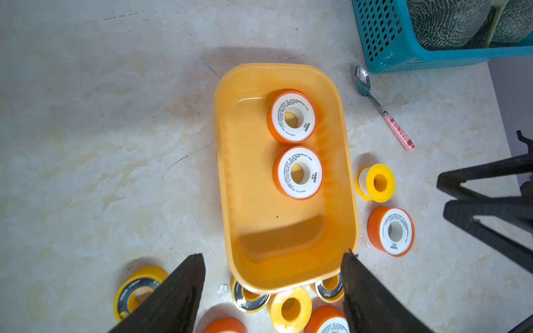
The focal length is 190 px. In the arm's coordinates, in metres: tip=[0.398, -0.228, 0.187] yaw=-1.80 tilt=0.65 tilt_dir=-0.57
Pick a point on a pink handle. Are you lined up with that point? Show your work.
Pink handle: at (399, 131)
Where the gripper would land if it went straight down: (237, 218)
Error right in the picture ≈ 0.279 m
Error up in the picture ≈ 0.131 m
Picture right, in the arm's axes = (cos(yaw), sin(yaw)) = (cos(-1.80), sin(-1.80)) = (-0.227, -0.974)
Picture up, in the arm's axes = (-sin(yaw), cos(yaw)) = (0.974, -0.227)
Move = error right × picture right + error up × picture up = 0.279 × (-0.227, -0.974) + 0.131 × (0.974, -0.227) = (0.064, -0.301) m
New position = tip + move = (0.398, -0.228) + (0.064, -0.301) = (0.462, -0.529) m
Length of the move = √(0.064² + (-0.301)²) = 0.308 m
Lined up (within 0.02 m)? 0.308 ≥ 0.02, so no
